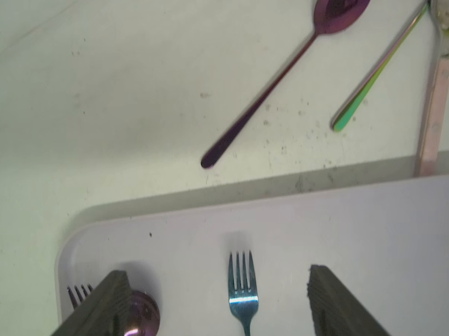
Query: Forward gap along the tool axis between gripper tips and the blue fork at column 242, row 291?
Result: 2.5 inches
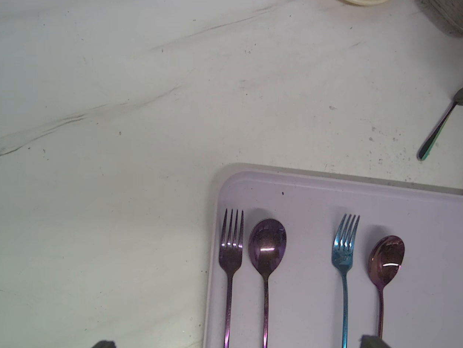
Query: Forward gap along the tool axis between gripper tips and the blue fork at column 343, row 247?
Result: 6.3 inches
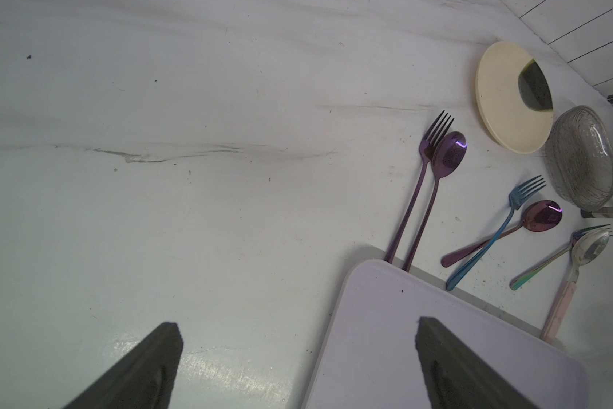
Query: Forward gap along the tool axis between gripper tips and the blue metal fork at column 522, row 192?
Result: 9.7 inches
